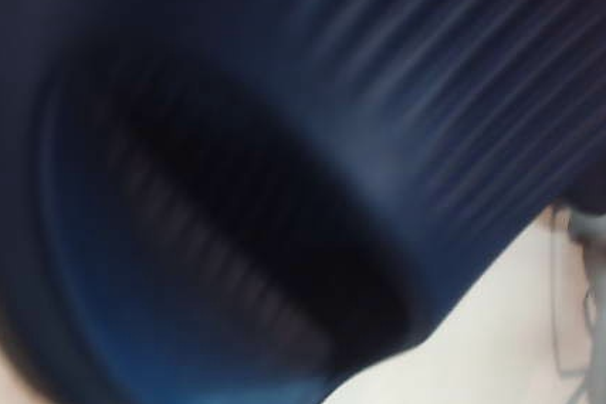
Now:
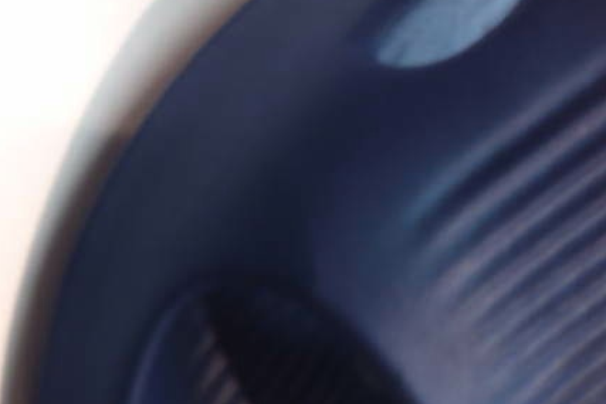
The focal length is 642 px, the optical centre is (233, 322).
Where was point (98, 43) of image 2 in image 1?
out of view
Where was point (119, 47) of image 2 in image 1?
out of view
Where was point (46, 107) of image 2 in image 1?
out of view
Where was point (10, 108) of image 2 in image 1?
out of view
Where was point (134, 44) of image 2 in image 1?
out of view
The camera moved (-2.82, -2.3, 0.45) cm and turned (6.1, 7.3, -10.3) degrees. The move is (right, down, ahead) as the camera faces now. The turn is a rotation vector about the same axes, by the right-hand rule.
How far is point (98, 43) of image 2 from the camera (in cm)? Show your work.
Same point in image 1: out of view, so can't triangulate
Depth ≈ 9.6 cm
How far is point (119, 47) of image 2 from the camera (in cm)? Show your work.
Same point in image 1: out of view, so can't triangulate
Depth ≈ 9.9 cm
